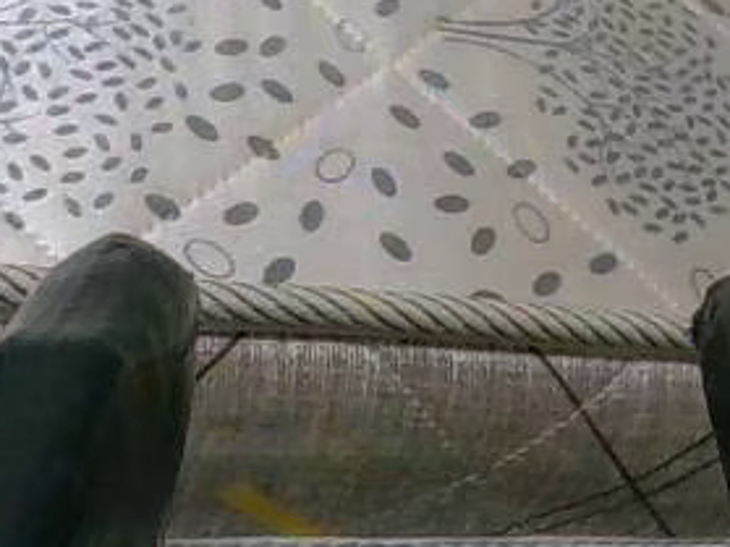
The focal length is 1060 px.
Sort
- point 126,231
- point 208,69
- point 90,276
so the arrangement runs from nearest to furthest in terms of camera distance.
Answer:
point 90,276
point 126,231
point 208,69

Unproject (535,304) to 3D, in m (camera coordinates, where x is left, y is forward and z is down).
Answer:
(-0.042, 0.257, 0.007)

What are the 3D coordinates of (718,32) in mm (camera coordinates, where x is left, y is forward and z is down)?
(-114, 336, -78)

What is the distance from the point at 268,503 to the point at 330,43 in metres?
0.12

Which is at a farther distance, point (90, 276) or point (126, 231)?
point (126, 231)

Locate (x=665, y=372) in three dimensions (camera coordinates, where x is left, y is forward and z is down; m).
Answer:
(-0.076, 0.266, 0.025)

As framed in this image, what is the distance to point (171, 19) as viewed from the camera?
0.881 feet

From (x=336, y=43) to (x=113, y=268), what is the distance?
20.0cm

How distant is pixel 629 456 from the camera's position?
0.896 feet

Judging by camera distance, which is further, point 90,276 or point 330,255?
point 330,255

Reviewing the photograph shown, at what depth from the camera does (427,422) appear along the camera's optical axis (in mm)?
251

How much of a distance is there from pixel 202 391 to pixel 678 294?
127 millimetres

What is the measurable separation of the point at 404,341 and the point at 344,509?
0.167 ft

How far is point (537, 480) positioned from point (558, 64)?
4.69 inches

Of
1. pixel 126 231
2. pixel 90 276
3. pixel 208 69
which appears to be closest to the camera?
pixel 90 276

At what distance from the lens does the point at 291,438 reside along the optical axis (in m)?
0.24

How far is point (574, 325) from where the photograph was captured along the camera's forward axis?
257mm

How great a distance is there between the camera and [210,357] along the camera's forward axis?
0.755ft

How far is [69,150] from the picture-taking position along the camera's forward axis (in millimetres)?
240

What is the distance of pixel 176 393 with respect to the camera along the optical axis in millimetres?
92

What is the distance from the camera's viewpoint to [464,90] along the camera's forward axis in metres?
0.29

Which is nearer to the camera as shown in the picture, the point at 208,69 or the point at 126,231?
the point at 126,231

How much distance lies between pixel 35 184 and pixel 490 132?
0.12 meters
